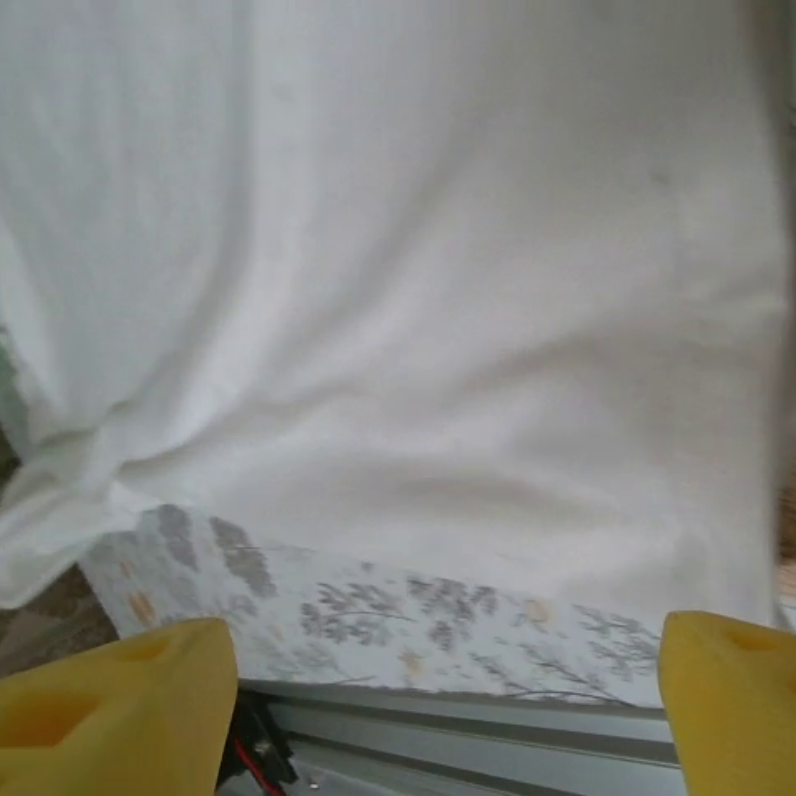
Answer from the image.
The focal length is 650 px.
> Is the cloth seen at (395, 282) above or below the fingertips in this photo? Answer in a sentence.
In the photo, the cloth seen at (395, 282) is above the fingertips.
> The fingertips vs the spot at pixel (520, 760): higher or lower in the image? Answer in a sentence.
The fingertips are higher in the image.
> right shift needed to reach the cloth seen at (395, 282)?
No
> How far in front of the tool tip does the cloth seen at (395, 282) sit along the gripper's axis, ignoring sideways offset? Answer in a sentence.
Along where the gripper points, the separation between its tips and the cloth seen at (395, 282) is 12.9 centimetres.
